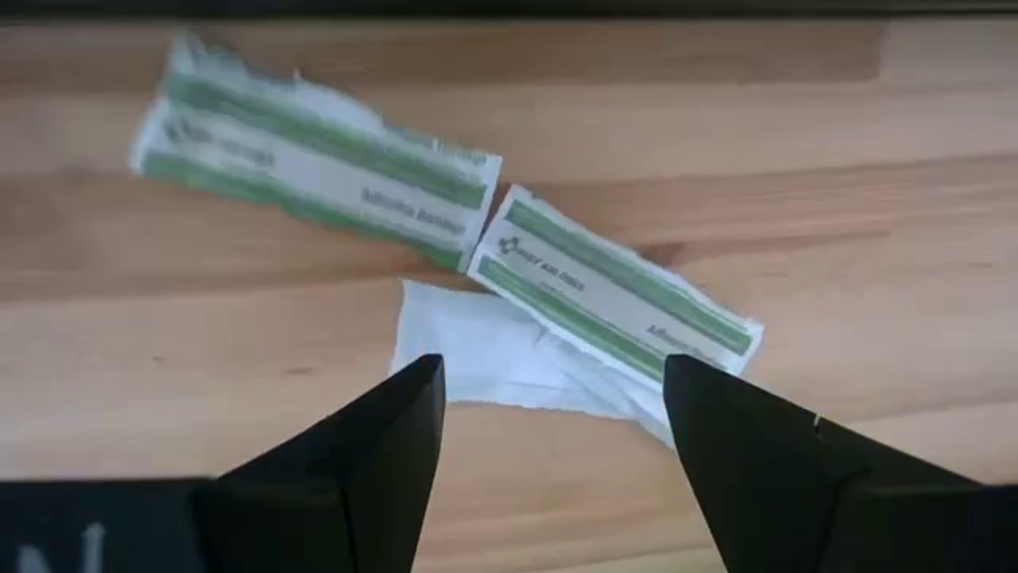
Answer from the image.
1. Is the narrow white strip packet located at x=252, y=136 more than 20 mm wide, edge to edge? Write 1 for yes and 0 for no.
1
2. The narrow white strip packet located at x=252, y=136, length end to end? No need to be exact.
83 mm
3. Give the depth of the narrow white strip packet located at x=252, y=136 relative to the camera. No need to be exact.
125 mm
